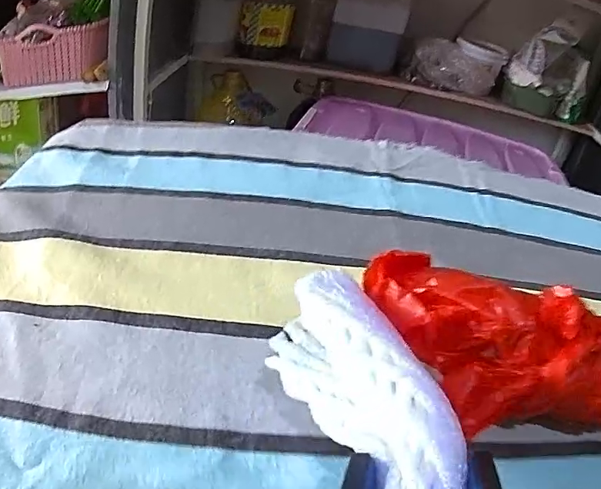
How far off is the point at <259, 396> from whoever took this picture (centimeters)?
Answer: Close to 16.2 cm.
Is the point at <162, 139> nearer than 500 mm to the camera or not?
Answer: Yes
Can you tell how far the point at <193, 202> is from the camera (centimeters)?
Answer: About 26.4 cm.
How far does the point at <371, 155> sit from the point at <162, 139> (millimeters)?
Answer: 150 mm
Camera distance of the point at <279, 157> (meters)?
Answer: 0.318 m, roughly.
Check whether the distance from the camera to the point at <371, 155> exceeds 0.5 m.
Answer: No
